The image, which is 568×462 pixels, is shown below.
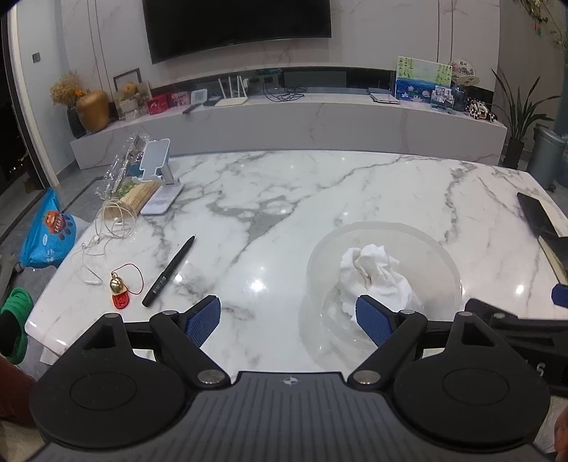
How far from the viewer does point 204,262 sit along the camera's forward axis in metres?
0.37

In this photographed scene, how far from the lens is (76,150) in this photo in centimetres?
168.5

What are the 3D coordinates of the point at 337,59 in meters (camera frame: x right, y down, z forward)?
(0.294, -1.081, 1.333)

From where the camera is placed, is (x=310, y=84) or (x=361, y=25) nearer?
(x=361, y=25)

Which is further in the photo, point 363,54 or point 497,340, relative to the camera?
point 363,54

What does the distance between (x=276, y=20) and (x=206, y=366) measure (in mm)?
1652

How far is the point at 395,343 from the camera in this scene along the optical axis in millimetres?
78

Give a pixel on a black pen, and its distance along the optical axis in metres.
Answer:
(170, 269), 0.352 metres

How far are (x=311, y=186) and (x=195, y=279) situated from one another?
0.909 ft

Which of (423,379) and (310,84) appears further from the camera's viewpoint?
(310,84)

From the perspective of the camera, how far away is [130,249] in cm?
40.2

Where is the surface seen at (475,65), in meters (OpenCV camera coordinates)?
(1.220, -1.121, 1.130)

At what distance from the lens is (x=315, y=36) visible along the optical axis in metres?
1.18

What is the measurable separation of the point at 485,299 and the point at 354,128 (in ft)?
4.34

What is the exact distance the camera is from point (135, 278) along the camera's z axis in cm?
35.3

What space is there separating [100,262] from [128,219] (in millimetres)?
113

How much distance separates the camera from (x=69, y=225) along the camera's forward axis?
1.473 feet

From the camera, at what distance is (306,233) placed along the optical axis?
0.40 metres
